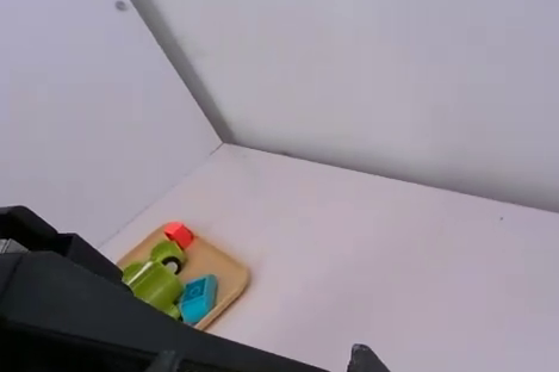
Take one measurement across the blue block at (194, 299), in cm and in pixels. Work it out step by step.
Physical size: about 4.1 cm
Edges: (180, 299), (215, 299)
Apparent size = 215 - 180 = 35 px
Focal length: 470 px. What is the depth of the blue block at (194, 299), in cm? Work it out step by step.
Depth = focal length * physical size / apparent size = 470 * 4.1 / 35 = 55.1 cm
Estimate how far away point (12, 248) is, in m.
0.135
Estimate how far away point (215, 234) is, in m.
0.666
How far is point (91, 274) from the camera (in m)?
0.113
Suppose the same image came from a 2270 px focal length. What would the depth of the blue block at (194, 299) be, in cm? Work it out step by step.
Depth = focal length * physical size / apparent size = 2270 * 4.1 / 35 = 265.9 cm
